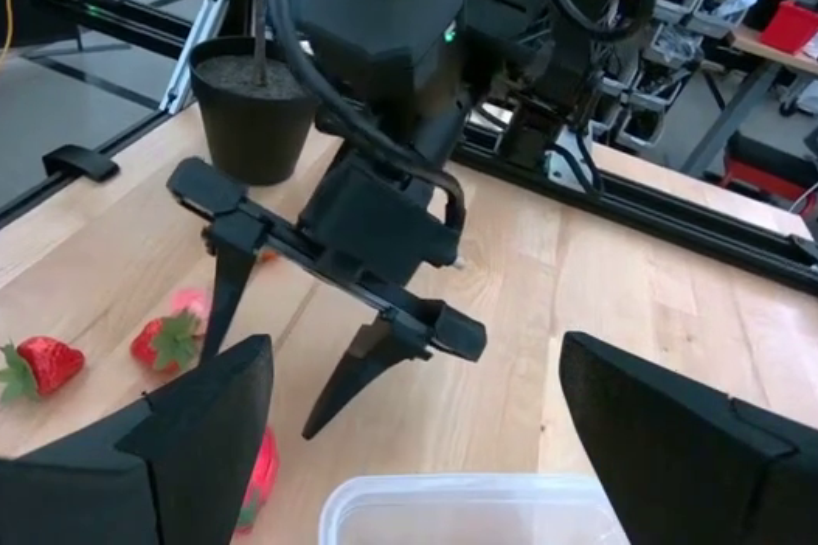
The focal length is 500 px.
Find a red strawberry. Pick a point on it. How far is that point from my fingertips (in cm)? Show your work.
Where the fingertips would meet: at (415, 353), depth ≈ 10.9 cm
Red strawberry: at (45, 361), depth ≈ 27.6 cm
Forward = object depth - fingertip depth = 27.6 - 10.9 = 16.7 cm
Right of the fingertips ≈ -18.8 cm
Down from the fingertips ≈ 3.3 cm
Distance = √(forward² + right² + down²) = √(16.7² + (-18.8)² + 3.3²) = 25.4 cm
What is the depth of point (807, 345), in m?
0.459
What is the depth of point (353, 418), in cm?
31.7
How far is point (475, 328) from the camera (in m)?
0.265
